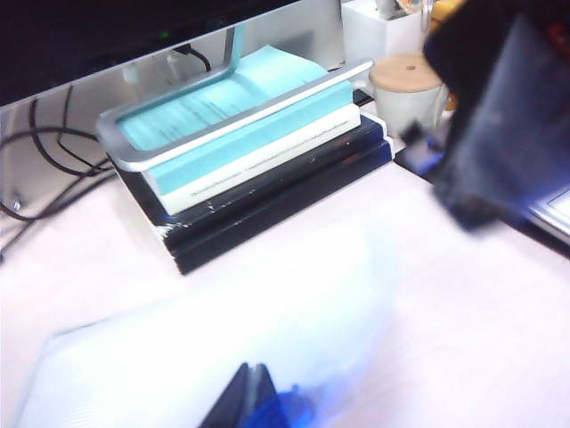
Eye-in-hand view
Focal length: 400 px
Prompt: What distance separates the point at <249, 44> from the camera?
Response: roughly 62.5 cm

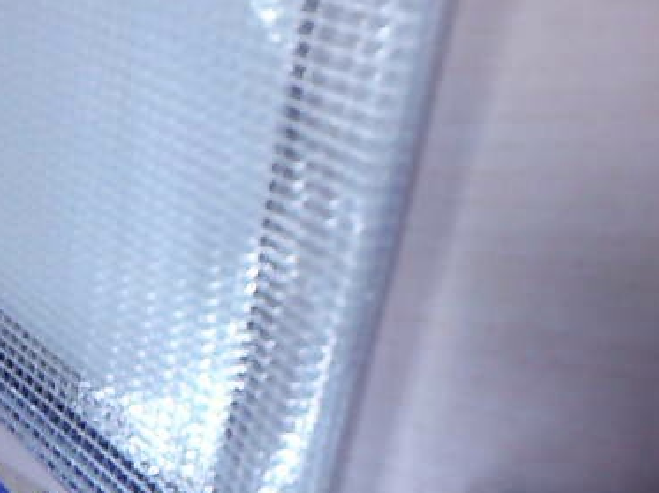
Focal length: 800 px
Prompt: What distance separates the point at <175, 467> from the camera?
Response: roughly 14.1 cm

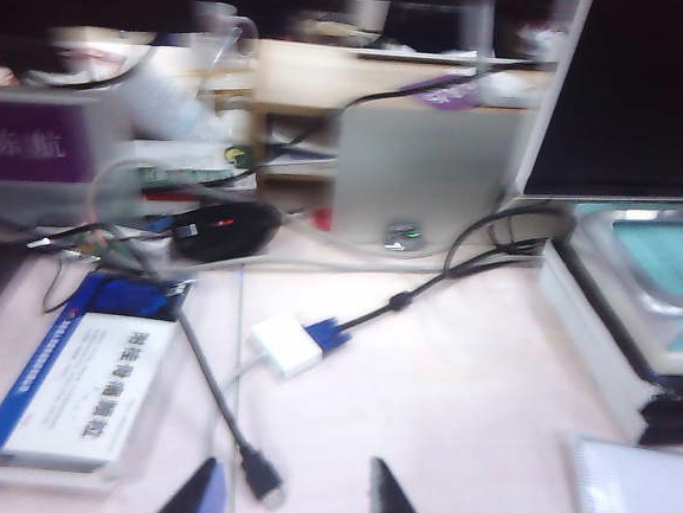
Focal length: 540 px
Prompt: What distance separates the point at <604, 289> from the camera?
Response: roughly 45.9 cm

